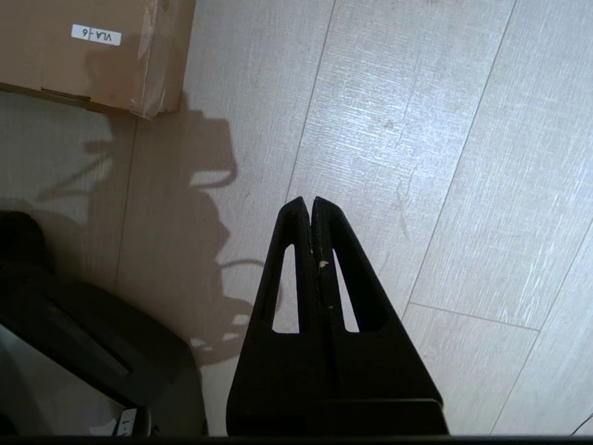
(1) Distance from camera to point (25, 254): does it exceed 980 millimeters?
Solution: no
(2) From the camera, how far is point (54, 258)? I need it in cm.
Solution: 52.3
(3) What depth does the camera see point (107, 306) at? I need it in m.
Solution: 0.527
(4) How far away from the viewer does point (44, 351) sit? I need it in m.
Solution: 0.309
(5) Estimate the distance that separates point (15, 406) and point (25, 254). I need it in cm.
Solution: 22.1
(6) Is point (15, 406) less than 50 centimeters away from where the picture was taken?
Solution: yes
